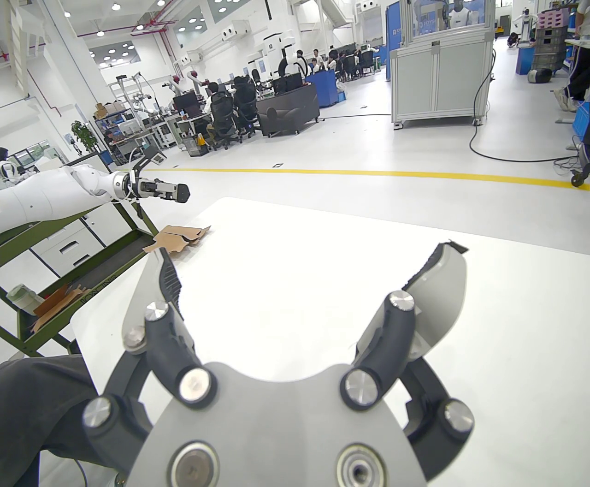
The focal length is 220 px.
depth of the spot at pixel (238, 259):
56 centimetres.
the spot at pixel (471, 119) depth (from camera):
240 centimetres.
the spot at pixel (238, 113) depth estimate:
416 centimetres.
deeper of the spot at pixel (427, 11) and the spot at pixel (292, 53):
The spot at pixel (292, 53).
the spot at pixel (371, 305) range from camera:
36 centimetres.
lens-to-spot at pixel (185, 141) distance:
437 centimetres.
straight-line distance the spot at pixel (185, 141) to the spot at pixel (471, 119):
467 centimetres.
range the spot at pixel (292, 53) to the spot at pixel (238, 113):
145 centimetres.
